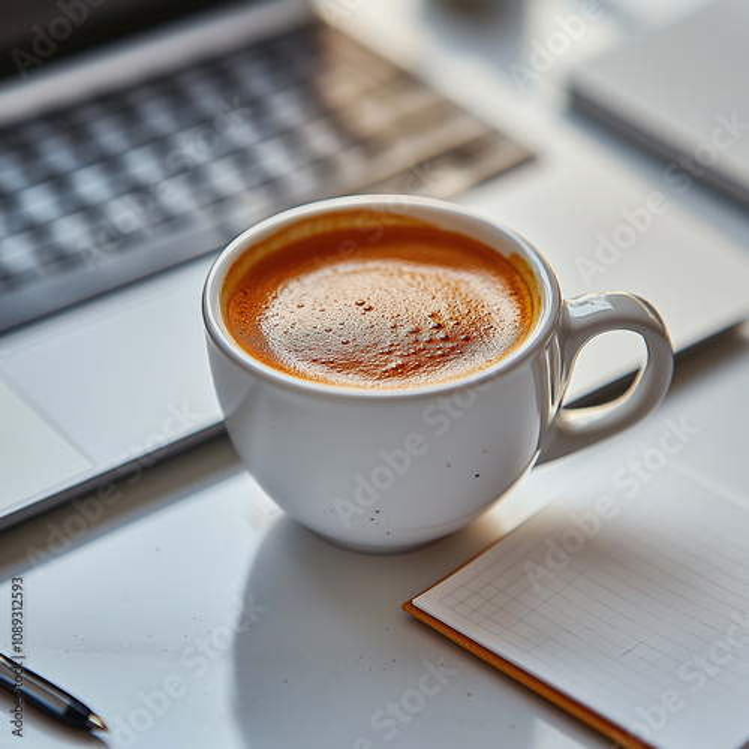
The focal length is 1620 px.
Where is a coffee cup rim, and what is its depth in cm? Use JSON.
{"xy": [400, 208], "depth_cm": 43.4}
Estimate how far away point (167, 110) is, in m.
0.58
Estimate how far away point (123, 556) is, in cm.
42.6
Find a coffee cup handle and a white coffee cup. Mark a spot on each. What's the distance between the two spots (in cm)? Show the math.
Coffee cup handle: pixel (638, 393), depth ≈ 42.2 cm
White coffee cup: pixel (423, 429), depth ≈ 37.8 cm
Offset in the image plane ≈ 5.8 cm
Depth offset = 42.2 - 37.8 = 4.4 cm
Total distance = √(offset in the image plane² + depth offset²) = √(5.8² + 4.4²) = 7.3 cm
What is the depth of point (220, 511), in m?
0.44
